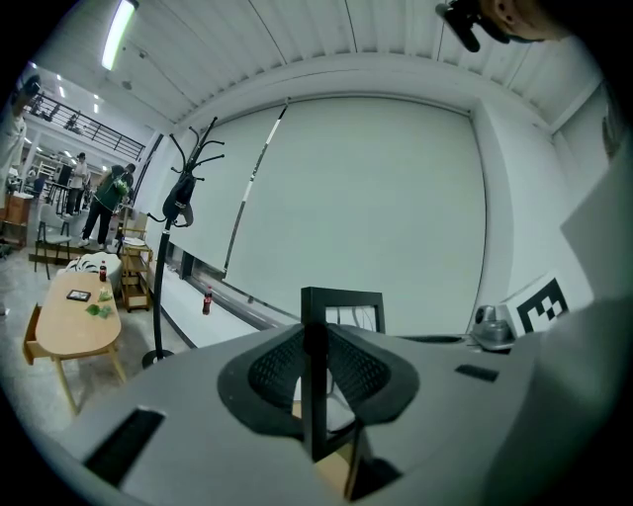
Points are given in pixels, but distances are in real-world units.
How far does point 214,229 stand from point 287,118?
123.8 centimetres

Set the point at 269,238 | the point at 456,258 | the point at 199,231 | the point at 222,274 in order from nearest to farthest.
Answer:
1. the point at 456,258
2. the point at 269,238
3. the point at 222,274
4. the point at 199,231

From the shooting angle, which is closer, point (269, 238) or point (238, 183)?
point (269, 238)

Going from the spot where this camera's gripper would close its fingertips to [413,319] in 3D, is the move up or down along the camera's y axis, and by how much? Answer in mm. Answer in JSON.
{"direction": "down", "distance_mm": 317}

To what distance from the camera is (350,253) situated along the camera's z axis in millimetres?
834

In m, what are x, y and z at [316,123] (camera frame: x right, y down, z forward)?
(-0.008, -1.073, 0.998)

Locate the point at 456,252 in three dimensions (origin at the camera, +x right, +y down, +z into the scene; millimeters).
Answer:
(791, -2, 664)

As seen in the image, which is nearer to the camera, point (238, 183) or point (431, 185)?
point (431, 185)

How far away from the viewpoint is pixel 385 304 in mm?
754

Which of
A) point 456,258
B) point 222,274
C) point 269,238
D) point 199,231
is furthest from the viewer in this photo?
point 199,231

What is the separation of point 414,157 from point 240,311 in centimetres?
175.8

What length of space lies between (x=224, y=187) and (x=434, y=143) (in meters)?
1.756

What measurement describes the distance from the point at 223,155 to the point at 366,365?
1106mm

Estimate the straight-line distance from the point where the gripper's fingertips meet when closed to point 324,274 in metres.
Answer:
0.758

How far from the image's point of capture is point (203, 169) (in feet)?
4.508

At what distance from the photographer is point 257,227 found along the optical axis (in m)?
1.034

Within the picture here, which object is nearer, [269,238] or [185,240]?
[269,238]

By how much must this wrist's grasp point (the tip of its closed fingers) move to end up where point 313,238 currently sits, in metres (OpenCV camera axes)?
(-0.032, -0.141, 0.796)

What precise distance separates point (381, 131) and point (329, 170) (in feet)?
1.620

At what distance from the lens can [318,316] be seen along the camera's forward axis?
0.371 feet

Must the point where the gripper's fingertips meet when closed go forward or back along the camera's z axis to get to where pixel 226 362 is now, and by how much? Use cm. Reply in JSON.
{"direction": "back", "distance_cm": 5.4}

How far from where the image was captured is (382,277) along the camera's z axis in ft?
2.537

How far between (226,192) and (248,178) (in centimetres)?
27.2

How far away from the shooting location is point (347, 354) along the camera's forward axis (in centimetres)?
8.3

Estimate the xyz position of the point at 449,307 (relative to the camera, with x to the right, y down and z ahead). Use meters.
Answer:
(0.745, 0.310, 0.647)

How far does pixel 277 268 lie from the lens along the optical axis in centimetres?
95.5

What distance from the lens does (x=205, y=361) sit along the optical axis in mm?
53
